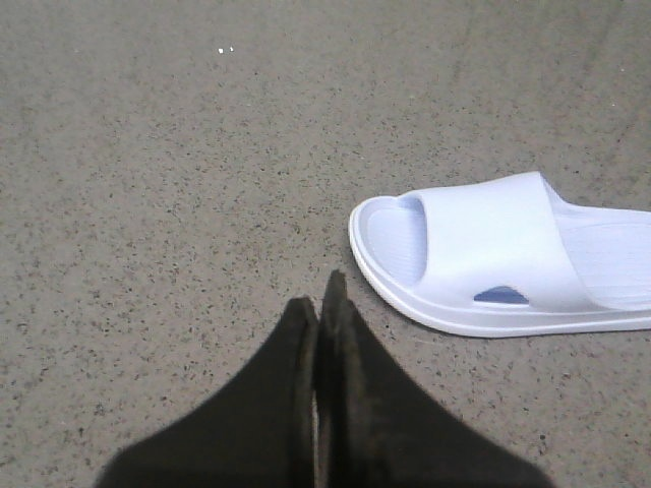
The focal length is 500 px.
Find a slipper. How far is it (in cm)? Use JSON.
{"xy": [498, 258], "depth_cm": 28.6}
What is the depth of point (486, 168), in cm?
40.7
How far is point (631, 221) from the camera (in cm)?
33.8
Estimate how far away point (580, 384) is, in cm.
28.5
